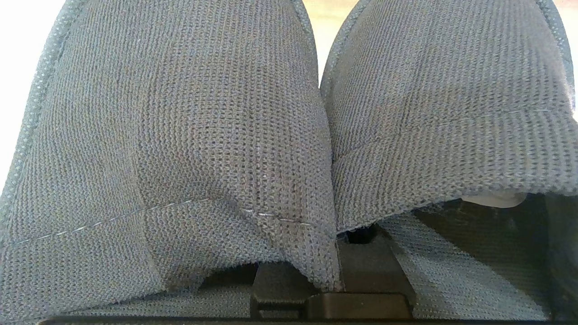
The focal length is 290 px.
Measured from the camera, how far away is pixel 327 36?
0.54m
